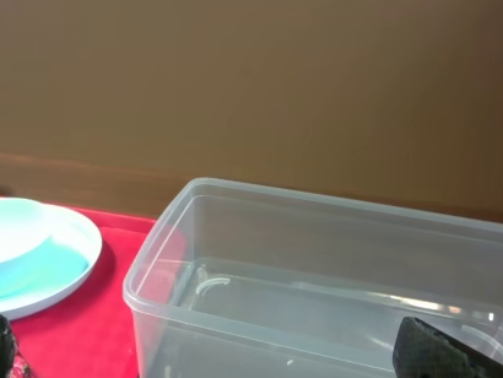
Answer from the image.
Would the centre of the photo get closer to the red plastic serving tray @ <75, 338> if the red plastic serving tray @ <75, 338> were nudged slightly leftward?
a: no
b: yes
Answer:
a
Which side border of the image, left or right, has less space between it and the red plastic serving tray @ <75, 338>?
a: left
b: right
Answer:
a
Should a centred tool travel towards or away from the left side of the frame to grab the light blue plate @ <72, 257>?
a: away from
b: towards
Answer:
b
